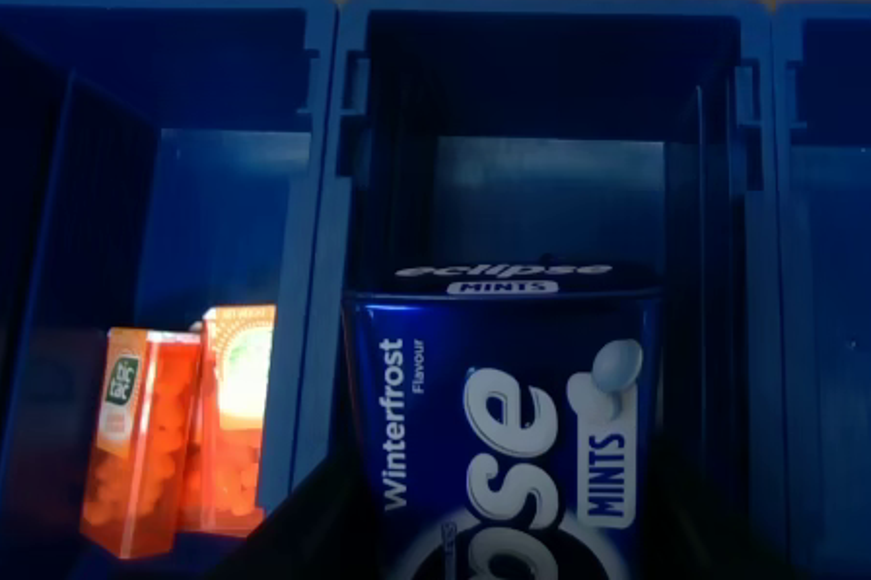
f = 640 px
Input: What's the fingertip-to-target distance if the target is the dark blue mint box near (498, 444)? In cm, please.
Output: 2.5 cm
